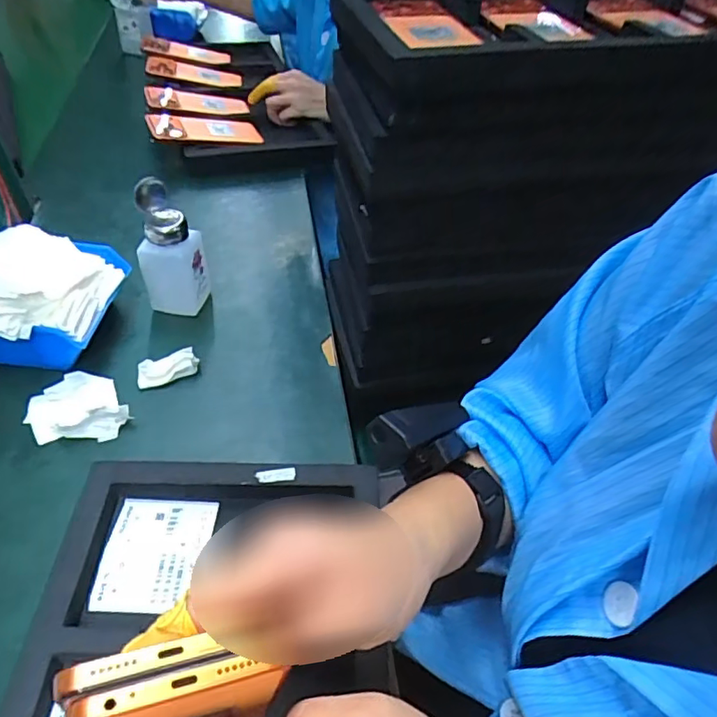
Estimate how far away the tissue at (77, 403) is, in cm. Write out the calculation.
Opposite edges: (24, 418), (130, 418)
Actual span ≈ 9.3 cm
Span in pixels = 130 - 24 = 106 px
Focal length ≈ 540 px
Depth = focal length · actual span / span in pixels = 540 · 9.3 / 106 = 47.4 cm
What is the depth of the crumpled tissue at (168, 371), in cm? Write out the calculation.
Opposite edges: (137, 379), (199, 360)
Actual span ≈ 6.2 cm
Span in pixels = √((199 - 137)² + (379 - 360)²) = 65 px
Depth = focal length · actual span / span in pixels = 540 · 6.2 / 65 = 51.5 cm
